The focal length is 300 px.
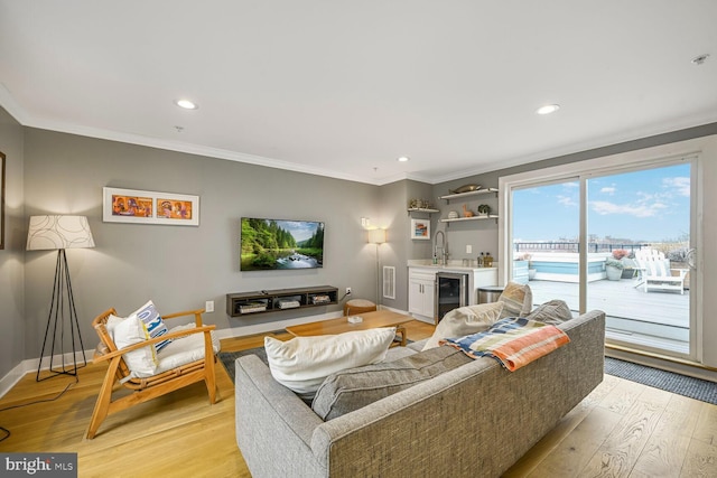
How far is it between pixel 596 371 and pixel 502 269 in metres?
2.20

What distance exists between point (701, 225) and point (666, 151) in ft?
2.51

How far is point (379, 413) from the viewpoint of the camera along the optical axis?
36.0 inches

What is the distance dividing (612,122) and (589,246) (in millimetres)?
1416

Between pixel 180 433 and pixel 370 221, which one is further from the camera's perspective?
pixel 370 221

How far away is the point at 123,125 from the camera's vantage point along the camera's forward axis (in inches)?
116

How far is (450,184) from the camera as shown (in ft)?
16.5

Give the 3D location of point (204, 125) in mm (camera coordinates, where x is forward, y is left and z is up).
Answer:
(2955, 1518, 1115)

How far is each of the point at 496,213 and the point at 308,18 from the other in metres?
3.68

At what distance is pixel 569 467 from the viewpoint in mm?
1641

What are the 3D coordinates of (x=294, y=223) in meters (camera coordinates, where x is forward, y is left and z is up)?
(4.27, 0.92, 0.22)

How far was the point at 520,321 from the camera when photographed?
5.94 feet

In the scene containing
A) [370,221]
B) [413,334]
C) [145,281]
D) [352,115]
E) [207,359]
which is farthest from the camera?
[370,221]

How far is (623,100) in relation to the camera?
2.42 metres

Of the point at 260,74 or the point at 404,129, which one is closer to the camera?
the point at 260,74

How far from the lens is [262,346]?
11.5 feet

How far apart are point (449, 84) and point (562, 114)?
4.13ft

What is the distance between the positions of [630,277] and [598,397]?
1.66 meters

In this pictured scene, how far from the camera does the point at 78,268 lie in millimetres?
2965

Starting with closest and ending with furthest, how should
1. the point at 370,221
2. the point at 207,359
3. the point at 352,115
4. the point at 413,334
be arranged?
the point at 207,359, the point at 352,115, the point at 413,334, the point at 370,221

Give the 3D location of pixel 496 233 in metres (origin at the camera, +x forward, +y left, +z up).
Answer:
(4.37, -2.02, 0.08)

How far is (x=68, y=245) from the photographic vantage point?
102 inches

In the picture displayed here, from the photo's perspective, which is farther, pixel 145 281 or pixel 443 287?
pixel 443 287
